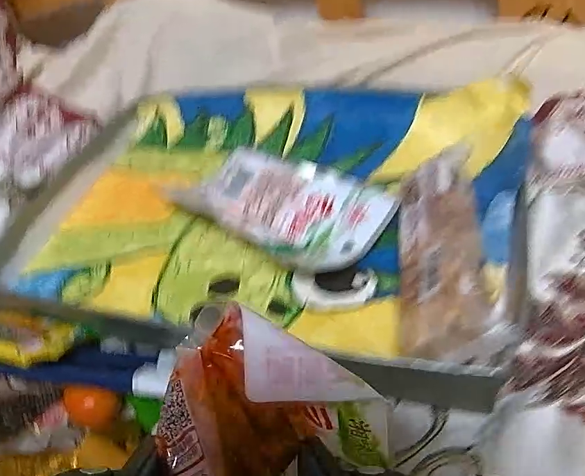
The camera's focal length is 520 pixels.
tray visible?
Yes.

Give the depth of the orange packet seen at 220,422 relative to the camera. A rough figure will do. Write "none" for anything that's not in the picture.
About 12 centimeters.

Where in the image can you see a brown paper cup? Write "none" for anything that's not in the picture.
none

